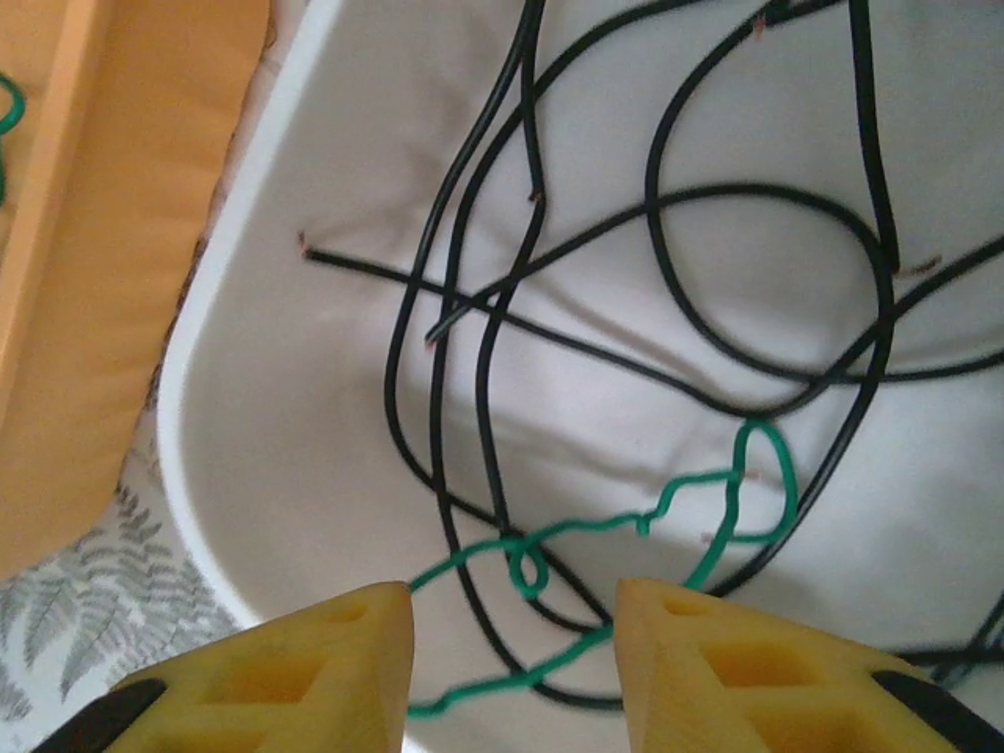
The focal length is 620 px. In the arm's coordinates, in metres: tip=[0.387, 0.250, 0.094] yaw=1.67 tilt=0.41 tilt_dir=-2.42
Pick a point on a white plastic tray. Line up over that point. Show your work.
White plastic tray: pixel (298, 502)
Where the gripper would land: (579, 477)
Error right in the image ≈ -0.058 m
Error up in the image ≈ 0.003 m
Image right, in the arm's axes = (cos(yaw), sin(yaw)) = (cos(1.67), sin(1.67)) = (-0.099, 0.995)
Image up, in the arm's axes = (-sin(yaw), cos(yaw)) = (-0.995, -0.099)
Move = error right × image right + error up × image up = -0.058 × (-0.099, 0.995) + 0.003 × (-0.995, -0.099) = (0.003, -0.058) m
Target = tip + move = (0.387, 0.250) + (0.003, -0.058) = (0.390, 0.192) m
Length of the move = √(0.003² + (-0.058)²) = 0.058 m
Lined up before the move (within 0.02 m)? 0.058 ≥ 0.02, so no
